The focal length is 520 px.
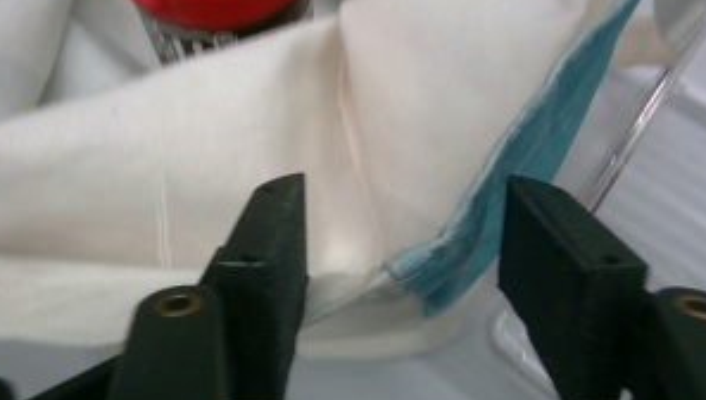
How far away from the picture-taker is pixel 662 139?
0.715 ft

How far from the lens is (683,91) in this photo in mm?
229

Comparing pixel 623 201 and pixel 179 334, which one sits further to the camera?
pixel 623 201

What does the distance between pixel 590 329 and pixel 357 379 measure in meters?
0.12

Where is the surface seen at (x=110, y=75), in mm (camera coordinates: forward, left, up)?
(212, 100, 52)

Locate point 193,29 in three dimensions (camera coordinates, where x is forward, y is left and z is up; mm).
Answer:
(164, 51, 54)

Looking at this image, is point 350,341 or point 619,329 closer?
point 619,329

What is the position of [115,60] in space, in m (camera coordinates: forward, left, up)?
(0.217, 0.100, 0.059)

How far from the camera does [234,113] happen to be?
14.6cm

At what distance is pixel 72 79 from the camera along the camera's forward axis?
0.686ft

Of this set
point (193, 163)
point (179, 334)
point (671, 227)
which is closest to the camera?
point (179, 334)

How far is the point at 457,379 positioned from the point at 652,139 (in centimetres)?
13.4

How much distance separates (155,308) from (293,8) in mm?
130

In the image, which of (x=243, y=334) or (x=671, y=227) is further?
(x=671, y=227)

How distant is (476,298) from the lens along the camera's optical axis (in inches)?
7.32

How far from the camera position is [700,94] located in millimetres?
229

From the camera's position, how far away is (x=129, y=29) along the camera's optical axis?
0.23 metres

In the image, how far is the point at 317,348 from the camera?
6.97 inches

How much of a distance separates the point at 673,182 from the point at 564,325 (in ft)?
0.55

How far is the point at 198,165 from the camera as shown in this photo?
0.14m

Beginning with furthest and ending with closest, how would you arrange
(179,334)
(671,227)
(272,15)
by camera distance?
(671,227) → (272,15) → (179,334)

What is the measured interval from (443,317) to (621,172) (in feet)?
0.33

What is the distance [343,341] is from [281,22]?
10.9cm
